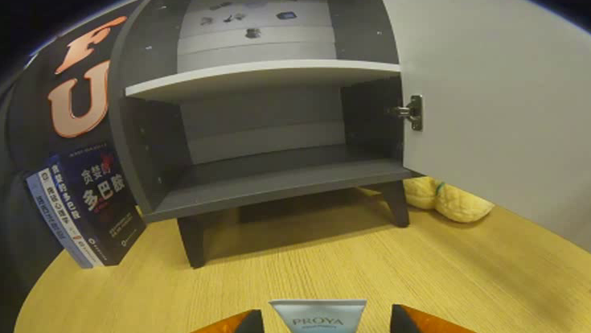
Between the metal hinge located at (412, 112) and the dark grey cabinet located at (254, 126), the object deeper in the scene is the dark grey cabinet.
Between the wooden table located at (367, 273) and pixel (473, 176), the object deeper in the scene is the wooden table located at (367, 273).
Between the yellow plush toy located at (452, 199) and pixel (289, 189), the object deeper in the scene is the yellow plush toy located at (452, 199).
Between pixel (474, 93) and pixel (145, 191), the object deeper in the scene is pixel (145, 191).
Between pixel (176, 215) and pixel (105, 152), the object deeper in the scene is pixel (105, 152).
The segment joining the metal hinge located at (412, 112) and the wooden table located at (367, 273) has a length of 10 in.
Pixel (256, 48) sits 21 in from the camera.
